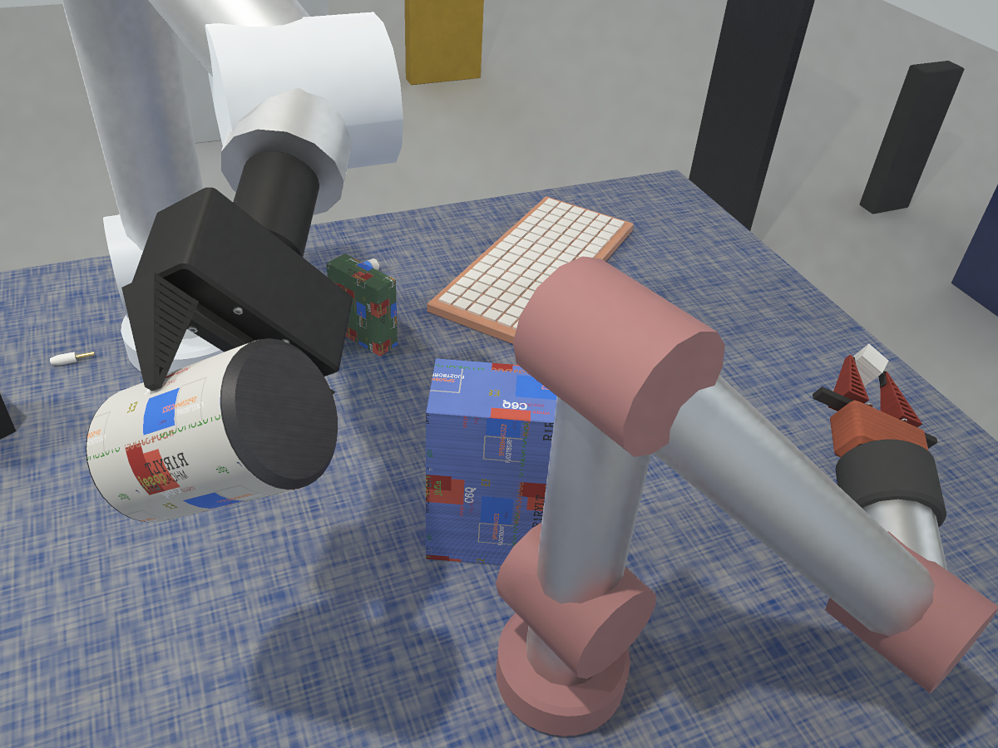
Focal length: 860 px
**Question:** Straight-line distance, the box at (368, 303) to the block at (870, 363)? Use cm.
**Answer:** 47.5 centimetres.

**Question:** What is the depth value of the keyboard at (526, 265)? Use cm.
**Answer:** 102.9 centimetres.

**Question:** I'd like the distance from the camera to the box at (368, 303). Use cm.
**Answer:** 87.5 centimetres.

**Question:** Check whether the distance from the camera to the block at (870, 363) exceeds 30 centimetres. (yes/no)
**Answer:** Yes.

